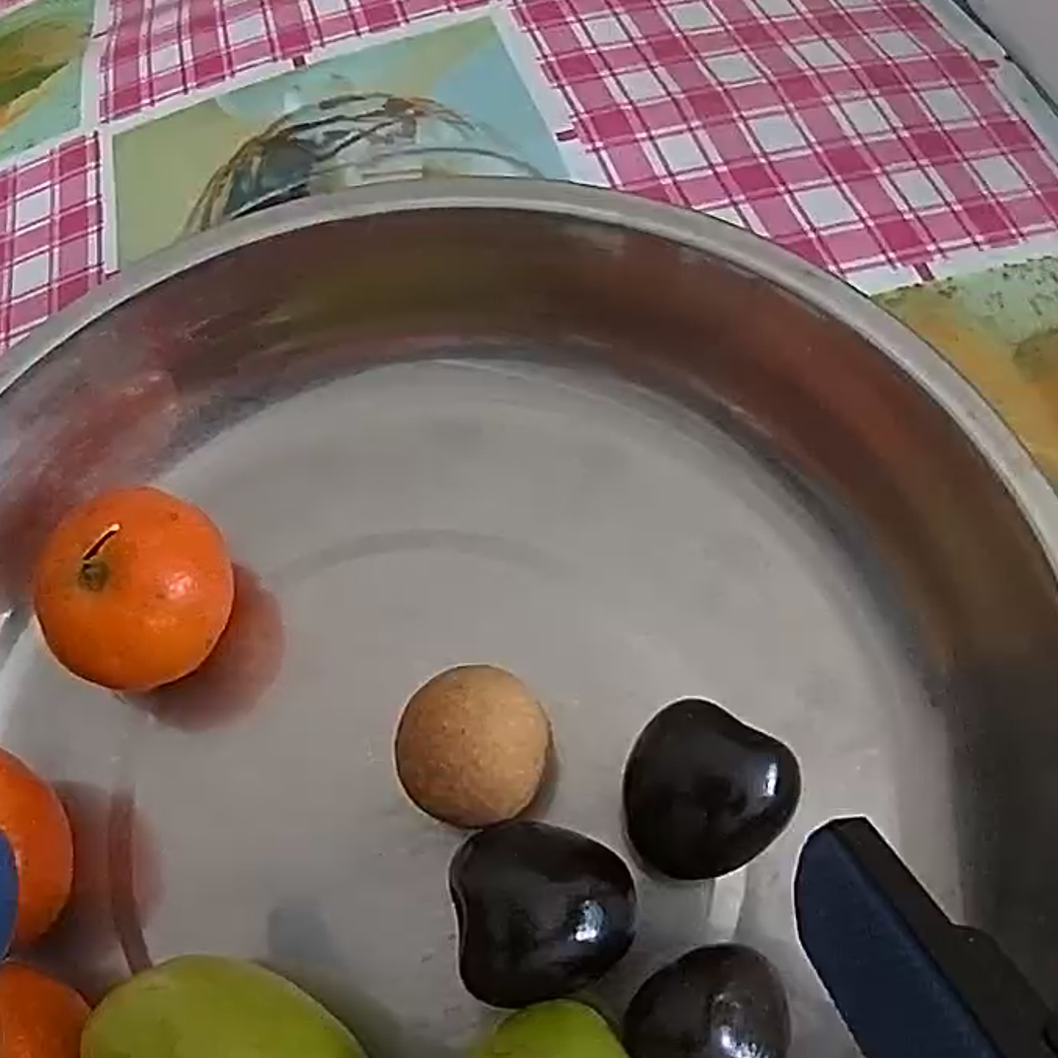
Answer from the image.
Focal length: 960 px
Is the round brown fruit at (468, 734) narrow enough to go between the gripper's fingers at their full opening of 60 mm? Yes
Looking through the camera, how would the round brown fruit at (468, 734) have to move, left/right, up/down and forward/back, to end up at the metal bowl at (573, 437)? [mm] right: 23, then up: 50, then forward: 38
